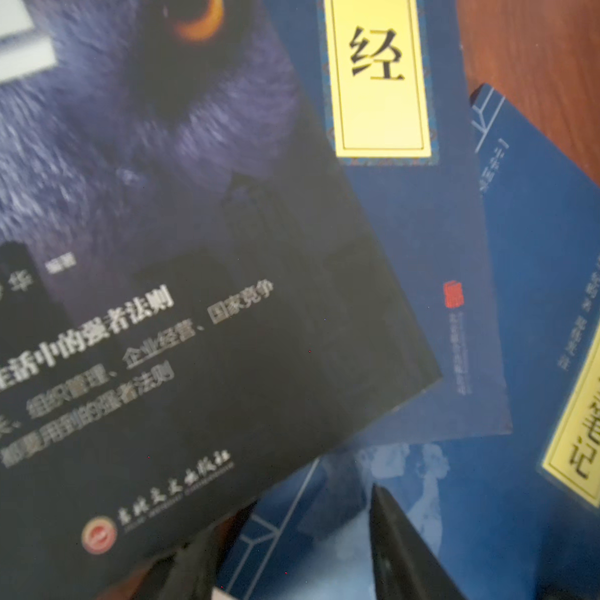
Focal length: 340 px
Input: Ignoring left-right and up-down, how far ahead of the fingers along the approach axis is the navy book at pixel (376, 55)? Tell me briefly.
Output: Something like 7.3 cm.
Input: Shift the hand to face the navy book at pixel (376, 55): how much over and up or down? Use a full sentence.
Output: The move is 2.6 cm to the right and 10.7 cm up.
